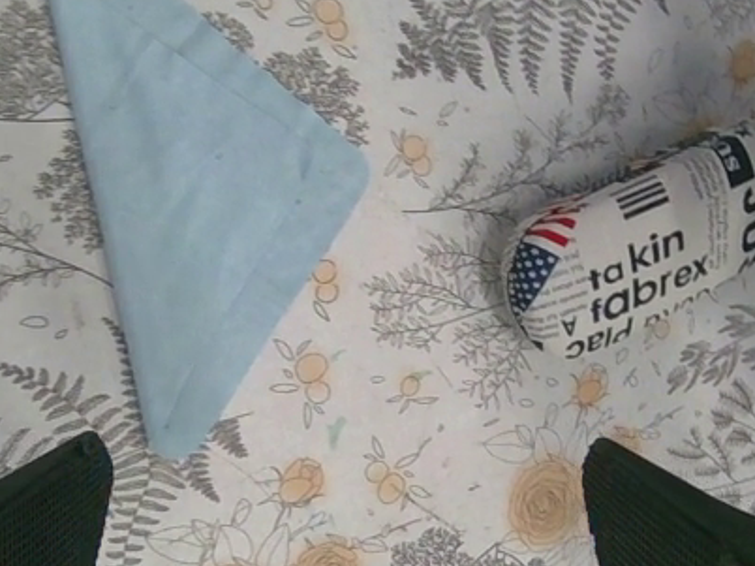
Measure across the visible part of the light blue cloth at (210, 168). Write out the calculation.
True size ≈ 9.2 cm
Opposite edges: (95, 195), (342, 139)
Size in the image = √((342 - 95)² + (195 - 139)²) = 253 px
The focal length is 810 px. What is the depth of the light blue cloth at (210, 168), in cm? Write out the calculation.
Distance = focal length · true size / size in the image = 810 · 9.2 / 253 = 29.5 cm
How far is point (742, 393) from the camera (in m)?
0.400
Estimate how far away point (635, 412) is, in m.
0.374
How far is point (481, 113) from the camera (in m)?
0.326
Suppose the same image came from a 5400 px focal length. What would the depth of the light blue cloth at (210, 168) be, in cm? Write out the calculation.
Distance = focal length · true size / size in the image = 5400 · 9.2 / 253 = 196.4 cm
